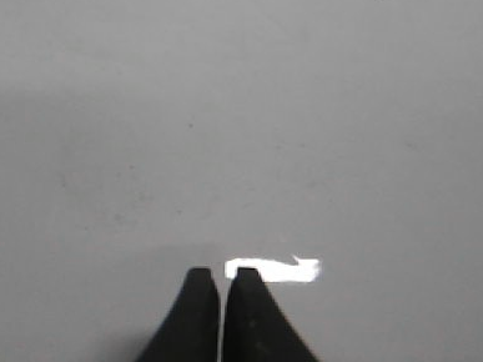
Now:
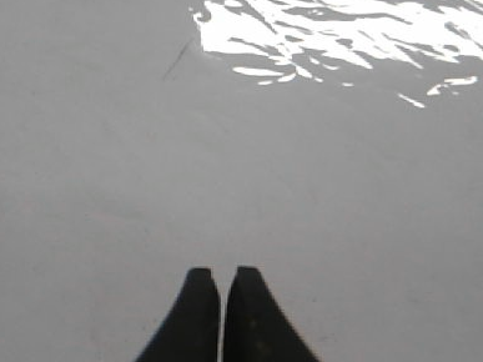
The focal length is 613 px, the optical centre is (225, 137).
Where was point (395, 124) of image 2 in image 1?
out of view
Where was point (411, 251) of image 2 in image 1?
[410, 94]
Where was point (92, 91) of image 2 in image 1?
out of view
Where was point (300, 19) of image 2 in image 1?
out of view
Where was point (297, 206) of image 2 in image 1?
[287, 46]
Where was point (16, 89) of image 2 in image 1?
out of view
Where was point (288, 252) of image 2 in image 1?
[277, 96]
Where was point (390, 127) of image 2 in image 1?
out of view
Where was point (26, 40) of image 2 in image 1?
out of view
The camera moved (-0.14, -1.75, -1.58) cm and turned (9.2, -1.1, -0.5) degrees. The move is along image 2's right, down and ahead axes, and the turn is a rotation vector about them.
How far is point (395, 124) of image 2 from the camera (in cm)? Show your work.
Match in image 1: out of view, so can't triangulate
Depth by eye ≈ 18.7 cm
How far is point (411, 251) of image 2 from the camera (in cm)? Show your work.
Match in image 1: (410, 94)
Lens distortion: small
With the camera's turn undone = (410, 94) rotated by (-9.2, 1.1, 0.5) degrees = (423, 194)
Shift in y = 194 - 251 = -57 px
Pixels from centre = 194 - 137 = 57 px
Depth = (focal length · move down - pixels from centre · move ahead) / shift = (613 · (-1.75) - 57 · (-1.58)) / (-57) = (-1072.75 - (-90.06)) / (-57) = -982.69 / (-57) = 17.2 cm
